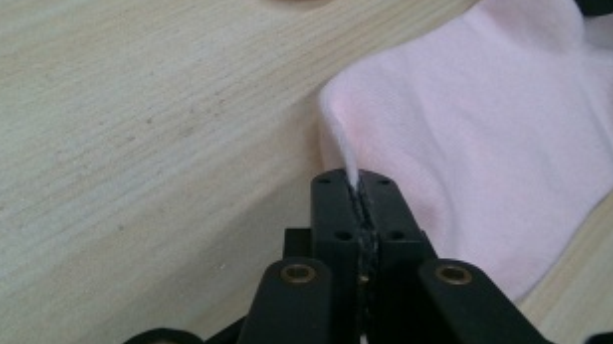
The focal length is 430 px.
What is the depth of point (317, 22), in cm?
14.0
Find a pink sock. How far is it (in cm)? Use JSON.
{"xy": [504, 112], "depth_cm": 14.6}
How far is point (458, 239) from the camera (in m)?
0.112
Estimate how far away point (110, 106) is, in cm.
11.0
